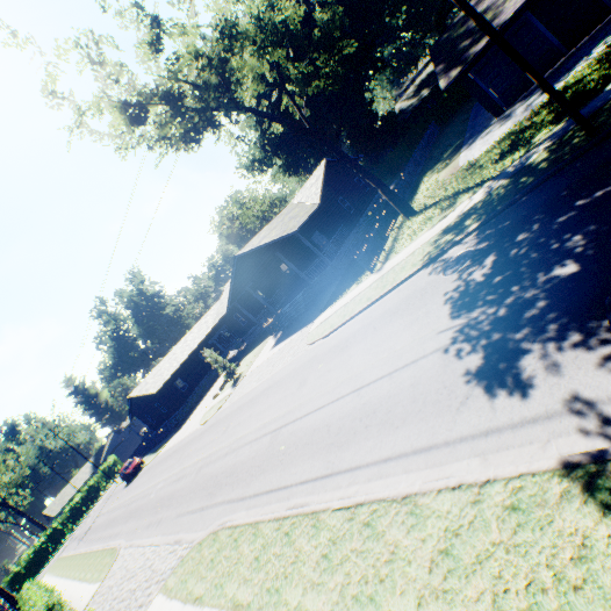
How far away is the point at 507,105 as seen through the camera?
20.9 meters

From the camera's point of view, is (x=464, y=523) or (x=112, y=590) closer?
(x=464, y=523)

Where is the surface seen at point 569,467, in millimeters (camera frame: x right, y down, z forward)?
(3069, 1874, 4646)

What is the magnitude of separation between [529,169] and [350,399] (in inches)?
362

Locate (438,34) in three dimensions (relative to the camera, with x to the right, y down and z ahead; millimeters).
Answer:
(27250, -55997, 74882)

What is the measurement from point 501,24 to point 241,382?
26413mm

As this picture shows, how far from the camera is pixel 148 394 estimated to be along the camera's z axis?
1703 inches

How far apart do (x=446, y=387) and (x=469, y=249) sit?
5.61m

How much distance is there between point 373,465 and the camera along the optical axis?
7937mm

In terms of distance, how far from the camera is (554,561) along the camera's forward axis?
4.12 m

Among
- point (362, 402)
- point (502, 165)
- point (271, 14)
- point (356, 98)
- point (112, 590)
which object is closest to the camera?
point (362, 402)

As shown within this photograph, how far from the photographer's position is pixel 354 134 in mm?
49474

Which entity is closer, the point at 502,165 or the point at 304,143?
the point at 502,165

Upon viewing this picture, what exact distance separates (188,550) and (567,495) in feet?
39.8

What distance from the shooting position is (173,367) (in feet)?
149

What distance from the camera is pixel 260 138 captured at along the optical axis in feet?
142

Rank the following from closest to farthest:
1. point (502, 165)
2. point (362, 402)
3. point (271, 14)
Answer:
point (362, 402)
point (502, 165)
point (271, 14)

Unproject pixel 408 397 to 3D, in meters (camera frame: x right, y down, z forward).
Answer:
(2.27, 2.04, 8.61)

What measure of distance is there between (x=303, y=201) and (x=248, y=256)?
295 inches

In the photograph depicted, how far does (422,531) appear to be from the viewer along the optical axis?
5.68m

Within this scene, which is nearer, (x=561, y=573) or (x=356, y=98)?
(x=561, y=573)

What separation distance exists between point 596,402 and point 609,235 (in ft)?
12.1

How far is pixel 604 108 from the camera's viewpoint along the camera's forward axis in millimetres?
10652
